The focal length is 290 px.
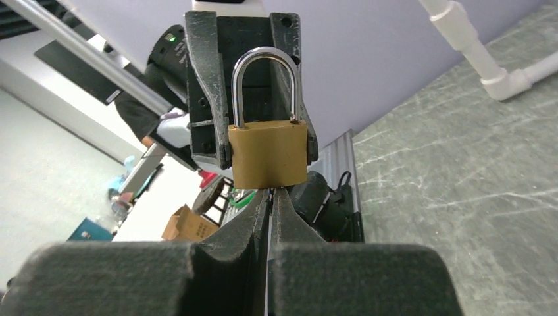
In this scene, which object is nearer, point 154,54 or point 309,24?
point 154,54

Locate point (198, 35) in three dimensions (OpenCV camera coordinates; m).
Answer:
(-0.056, -0.078, 0.185)

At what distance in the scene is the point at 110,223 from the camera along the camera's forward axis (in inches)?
104.91

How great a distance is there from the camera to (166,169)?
3.153 metres

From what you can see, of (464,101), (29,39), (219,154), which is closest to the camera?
(219,154)

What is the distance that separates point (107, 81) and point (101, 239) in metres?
2.135

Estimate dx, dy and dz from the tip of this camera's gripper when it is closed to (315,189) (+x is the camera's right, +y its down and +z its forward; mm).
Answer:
(59, 37, 332)

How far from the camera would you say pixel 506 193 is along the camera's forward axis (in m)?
0.359

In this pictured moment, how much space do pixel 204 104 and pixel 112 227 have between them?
9.810 feet

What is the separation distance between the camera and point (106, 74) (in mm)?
725

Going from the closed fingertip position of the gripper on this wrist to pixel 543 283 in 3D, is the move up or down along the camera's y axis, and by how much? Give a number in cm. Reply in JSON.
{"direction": "down", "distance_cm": 10.7}

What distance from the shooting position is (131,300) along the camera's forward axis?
29 mm

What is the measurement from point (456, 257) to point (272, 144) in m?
0.345

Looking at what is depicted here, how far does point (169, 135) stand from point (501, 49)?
0.626m

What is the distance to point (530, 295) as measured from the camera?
28.2cm

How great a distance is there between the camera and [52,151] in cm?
272.3

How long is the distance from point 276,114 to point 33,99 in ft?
11.977

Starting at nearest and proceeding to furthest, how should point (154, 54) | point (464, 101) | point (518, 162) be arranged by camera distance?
point (154, 54) < point (518, 162) < point (464, 101)

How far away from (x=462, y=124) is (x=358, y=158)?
22.5cm

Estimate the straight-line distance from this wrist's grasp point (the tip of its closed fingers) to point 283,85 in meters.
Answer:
0.075

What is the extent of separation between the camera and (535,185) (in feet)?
1.114

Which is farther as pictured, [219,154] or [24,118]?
[24,118]

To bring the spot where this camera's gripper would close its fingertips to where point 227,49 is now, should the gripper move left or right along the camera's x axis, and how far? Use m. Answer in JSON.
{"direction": "left", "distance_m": 0.035}

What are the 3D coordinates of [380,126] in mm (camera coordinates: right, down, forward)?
(225, -72, 671)

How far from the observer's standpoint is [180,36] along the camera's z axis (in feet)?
0.896

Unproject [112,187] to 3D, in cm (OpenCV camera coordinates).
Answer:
(-174.4, 31.0, 287.5)

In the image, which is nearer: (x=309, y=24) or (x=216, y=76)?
(x=216, y=76)
